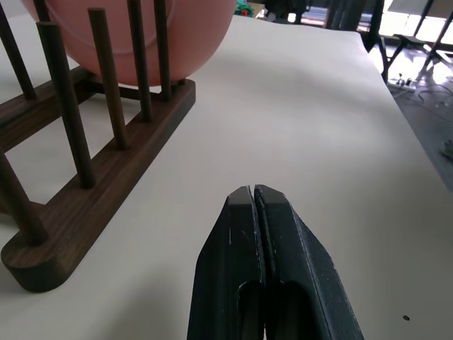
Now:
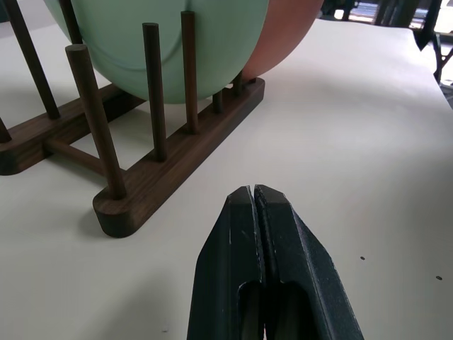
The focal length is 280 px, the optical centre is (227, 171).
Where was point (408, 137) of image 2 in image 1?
[364, 141]
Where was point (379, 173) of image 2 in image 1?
[337, 183]
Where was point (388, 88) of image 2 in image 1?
[342, 91]
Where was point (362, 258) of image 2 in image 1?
hidden
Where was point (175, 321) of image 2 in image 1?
out of view
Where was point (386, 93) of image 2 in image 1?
[339, 96]
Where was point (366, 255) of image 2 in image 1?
hidden
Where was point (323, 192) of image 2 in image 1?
hidden
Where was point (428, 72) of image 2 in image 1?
[377, 73]
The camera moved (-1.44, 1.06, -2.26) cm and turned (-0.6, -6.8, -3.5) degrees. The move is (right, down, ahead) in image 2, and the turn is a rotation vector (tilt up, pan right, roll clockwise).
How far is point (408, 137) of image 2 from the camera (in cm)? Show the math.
In image 1: (364, 141)
Lens distortion: small
Without the rotation = (364, 141) rotated by (0.6, 6.8, 3.5) degrees = (410, 146)
Disparity in y = 146 − 137 = 9 px, too small to triangulate
Depth ≈ 25.6 cm
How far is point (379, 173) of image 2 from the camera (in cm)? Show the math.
In image 1: (337, 183)
Lens distortion: small
Without the rotation = (337, 183) rotated by (0.6, 6.8, 3.5) degrees = (376, 189)
Disparity in y = 189 − 173 = 16 px
Pixels from centre = 189 − 171 = 18 px
Depth = (focal length × move down − pixels from centre × move ahead) ÷ disparity = (280 × 1.06 − 18 × (-2.26)) ÷ 16 = (296.8 − (-40.68)) ÷ 16 = 337.48 ÷ 16 = 21.1 cm
